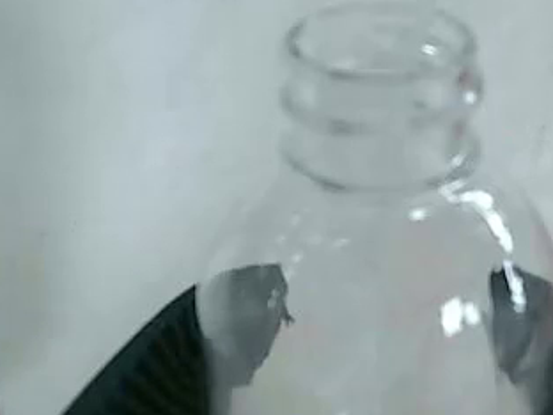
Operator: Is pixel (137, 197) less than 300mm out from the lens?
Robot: yes
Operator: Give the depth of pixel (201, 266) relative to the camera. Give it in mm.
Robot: 207mm
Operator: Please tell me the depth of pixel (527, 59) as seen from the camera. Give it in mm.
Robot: 227mm
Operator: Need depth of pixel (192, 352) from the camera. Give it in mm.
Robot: 120mm
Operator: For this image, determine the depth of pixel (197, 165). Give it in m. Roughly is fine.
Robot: 0.22m
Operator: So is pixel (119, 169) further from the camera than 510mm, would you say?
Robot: no
